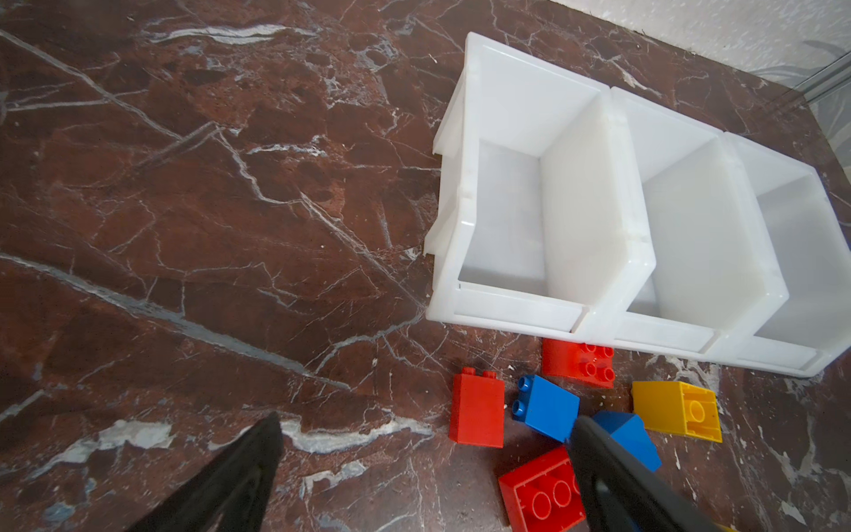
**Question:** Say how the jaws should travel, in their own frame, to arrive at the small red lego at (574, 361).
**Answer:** 11.3 centimetres right, then 7.2 centimetres down, then 10.6 centimetres forward

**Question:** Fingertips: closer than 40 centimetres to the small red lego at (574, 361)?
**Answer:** yes

